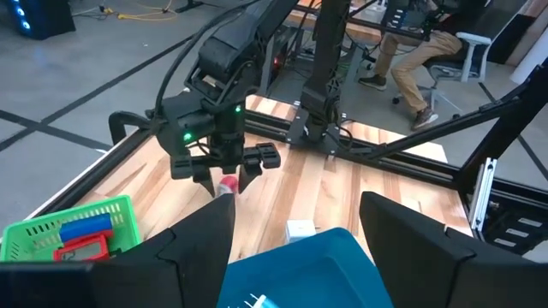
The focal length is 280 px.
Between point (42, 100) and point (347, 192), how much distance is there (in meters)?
2.590

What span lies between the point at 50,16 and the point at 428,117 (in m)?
4.006

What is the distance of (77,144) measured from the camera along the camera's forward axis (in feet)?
6.050

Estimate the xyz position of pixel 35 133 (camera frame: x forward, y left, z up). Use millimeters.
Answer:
(1875, 1644, 162)

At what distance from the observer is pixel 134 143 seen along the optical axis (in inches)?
23.74

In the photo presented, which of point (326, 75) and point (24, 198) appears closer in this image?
point (326, 75)

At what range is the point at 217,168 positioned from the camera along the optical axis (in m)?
0.597

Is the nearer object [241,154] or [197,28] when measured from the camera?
[241,154]

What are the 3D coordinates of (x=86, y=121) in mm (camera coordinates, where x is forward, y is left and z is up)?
(2047, 1409, 266)

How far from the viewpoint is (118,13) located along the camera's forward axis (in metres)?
3.887

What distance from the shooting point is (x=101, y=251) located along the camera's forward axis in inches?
15.29

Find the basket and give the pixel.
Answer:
(128, 226)

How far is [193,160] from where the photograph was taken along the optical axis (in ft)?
1.491

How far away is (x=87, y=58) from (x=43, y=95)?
2.514 feet

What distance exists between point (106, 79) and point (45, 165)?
1176 millimetres

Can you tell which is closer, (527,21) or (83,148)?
(83,148)

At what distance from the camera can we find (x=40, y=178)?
1.589 metres

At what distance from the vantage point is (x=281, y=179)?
0.603 m
